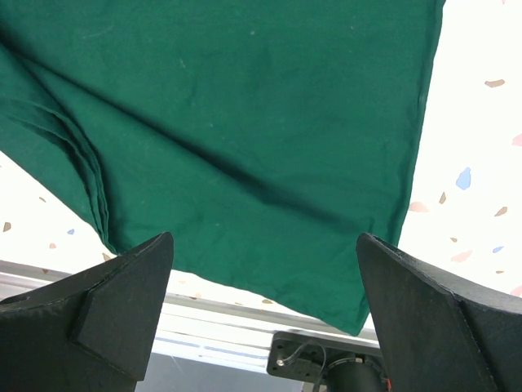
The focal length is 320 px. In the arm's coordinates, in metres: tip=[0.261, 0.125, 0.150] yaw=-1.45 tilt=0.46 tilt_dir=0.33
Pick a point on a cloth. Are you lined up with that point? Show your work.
Cloth: at (249, 130)
Spot straight below the gripper: (282, 155)
Offset right in the image ~ -0.029 m
Offset up in the image ~ 0.021 m
Image right, in the arm's axes = (cos(yaw), sin(yaw)) = (cos(-1.45), sin(-1.45)) = (0.121, -0.993)
Image up, in the arm's axes = (-sin(yaw), cos(yaw)) = (0.993, 0.121)
Move = offset right * image right + offset up * image up = -0.029 * (0.121, -0.993) + 0.021 * (0.993, 0.121) = (0.017, 0.031) m
Target = tip + move = (0.261, 0.125) + (0.017, 0.031) = (0.278, 0.156) m
Length of the move = sqrt(0.017**2 + 0.031**2) = 0.035 m
Lined up (within 0.02 m)? 0.035 >= 0.02, so no
